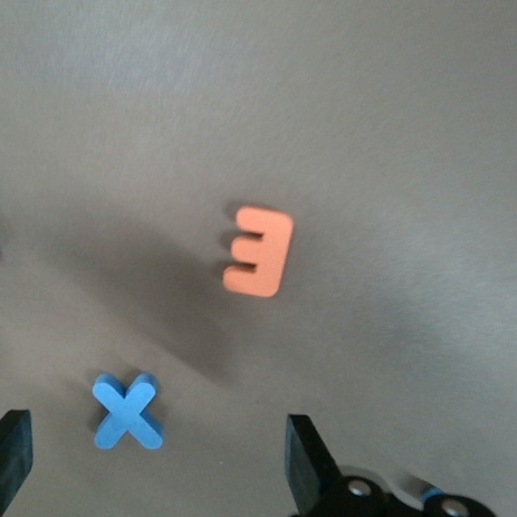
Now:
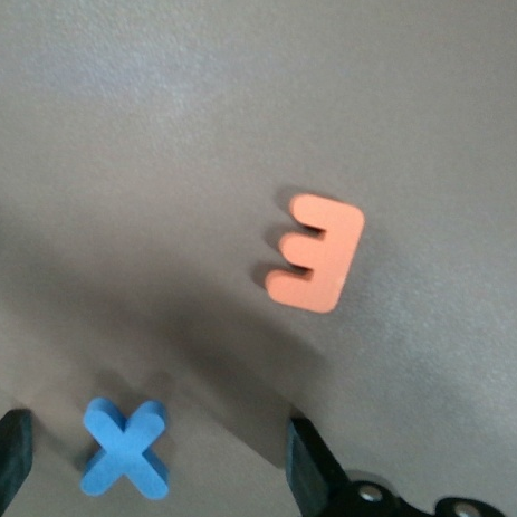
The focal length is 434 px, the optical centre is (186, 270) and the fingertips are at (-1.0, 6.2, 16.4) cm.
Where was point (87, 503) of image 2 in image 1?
[102, 455]
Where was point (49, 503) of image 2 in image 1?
[73, 458]
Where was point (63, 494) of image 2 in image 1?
[82, 450]
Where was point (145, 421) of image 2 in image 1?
[140, 389]
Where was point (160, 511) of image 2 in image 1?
[158, 459]
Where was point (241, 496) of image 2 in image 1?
[222, 443]
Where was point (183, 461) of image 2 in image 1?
[174, 417]
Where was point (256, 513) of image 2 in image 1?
[235, 456]
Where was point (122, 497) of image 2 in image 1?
[128, 448]
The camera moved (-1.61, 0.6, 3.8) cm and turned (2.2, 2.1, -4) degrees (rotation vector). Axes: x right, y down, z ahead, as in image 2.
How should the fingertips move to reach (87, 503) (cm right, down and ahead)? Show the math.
In image 1: (102, 455)
Lens distortion: small
With the camera's turn undone = (102, 455) rotated by (-2.2, -2.1, 4) degrees = (70, 470)
Shift in y = 470 − 503 = -33 px
Pixels from centre = 470 − 270 = 200 px
Depth = (focal length × move down − pixels from centre × move ahead) ÷ shift = (434 × 0.6 − 200 × 3.8) ÷ (-33) = (260.4 − 760) ÷ (-33) = -499.6 ÷ (-33) = 15.1 cm
Right of the camera = (x − centre x) × depth ÷ focal length = (87 − 186) × 15.1 ÷ 434 = -3.4 cm
Down from the camera = (y − centre y) × depth ÷ focal length = (503 − 270) × 15.1 ÷ 434 = 8.1 cm
Offset = (right, down, depth) − fingertips = (-3.4, 8.1, 15.1) − (-1.0, 6.2, 16.4) = (-2.4, 1.9, -1.3) cm
Between the fingers? no
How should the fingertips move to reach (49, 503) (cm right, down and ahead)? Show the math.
In image 1: (73, 458)
Lens distortion: small
With the camera's turn undone = (73, 458) rotated by (-2.2, -2.1, 4) degrees = (40, 471)
Shift in y = 471 − 503 = -32 px
Pixels from centre = 471 − 270 = 201 px
Depth = (focal length × move down − pixels from centre × move ahead) ÷ shift = (434 × 0.6 − 201 × 3.8) ÷ (-32) = (260.4 − 763.8) ÷ (-32) = -503.4 ÷ (-32) = 15.7 cm
Right of the camera = (x − centre x) × depth ÷ focal length = (49 − 186) × 15.7 ÷ 434 = -5.0 cm
Down from the camera = (y − centre y) × depth ÷ focal length = (503 − 270) × 15.7 ÷ 434 = 8.4 cm
Offset = (right, down, depth) − fingertips = (-5.0, 8.4, 15.7) − (-1.0, 6.2, 16.4) = (-4.0, 2.2, -0.7) cm
Between the fingers? no
